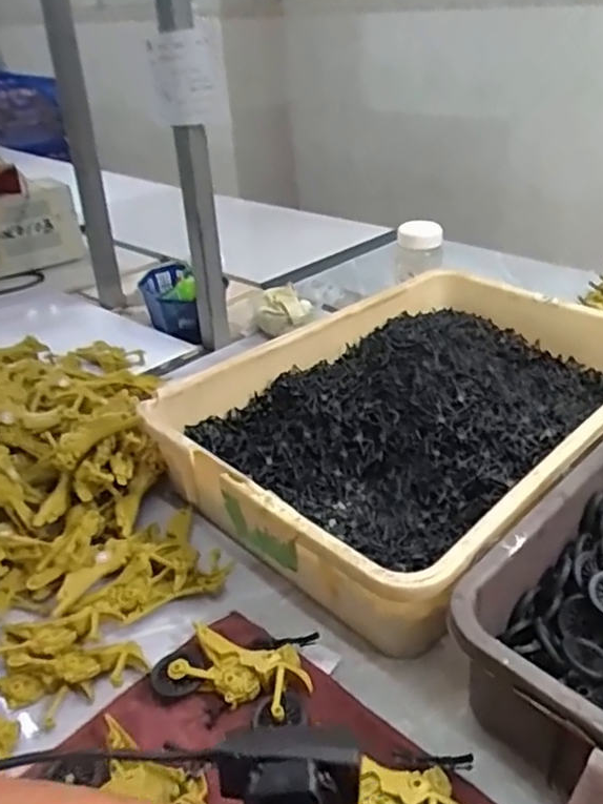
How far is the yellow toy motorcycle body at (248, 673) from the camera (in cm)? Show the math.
Edges: (168, 668), (312, 691)
True size ~ 10.5 cm
Apparent size = sqrt((312 - 168)**2 + (691 - 668)**2) = 146 px
Focal length ~ 660 px
Distance = focal length * true size / apparent size = 660 * 10.5 / 146 = 47.5 cm
